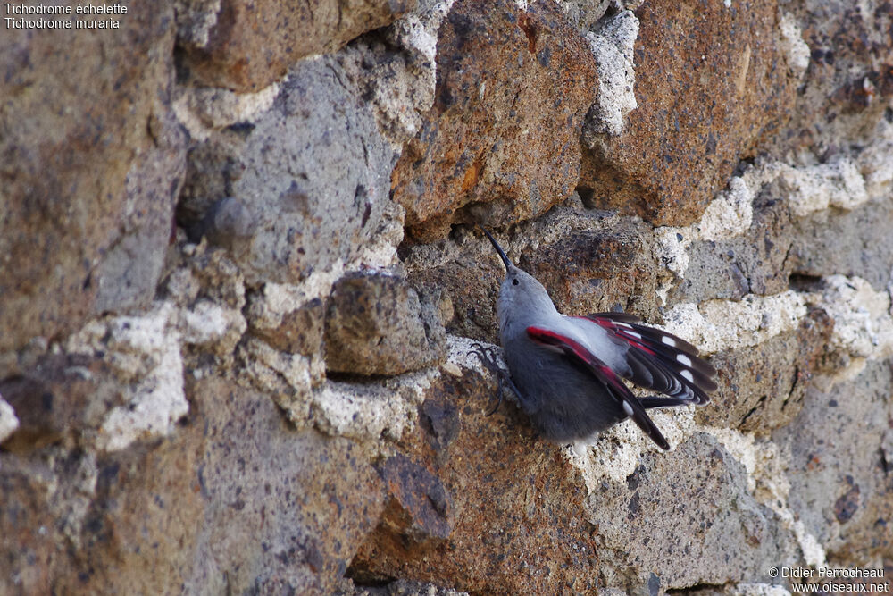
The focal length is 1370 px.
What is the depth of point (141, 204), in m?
0.633
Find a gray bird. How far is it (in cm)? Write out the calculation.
Pixel: (589, 363)
Endpoints: (500, 327), (702, 404)
Apparent size = √((702 - 500)² + (404 - 327)²) = 216 px
Actual size ≈ 13.3 cm
Depth = focal length × actual size / apparent size = 1370 × 13.3 / 216 = 84.4 cm
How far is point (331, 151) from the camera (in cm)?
70.6
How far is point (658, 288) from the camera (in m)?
0.938
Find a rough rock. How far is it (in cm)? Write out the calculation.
Pixel: (293, 180)
Endpoints: (230, 250), (361, 104)
Apparent size = √((361 - 230)² + (250 - 104)²) = 196 px
Actual size ≈ 9.9 cm
Depth = focal length × actual size / apparent size = 1370 × 9.9 / 196 = 69.2 cm
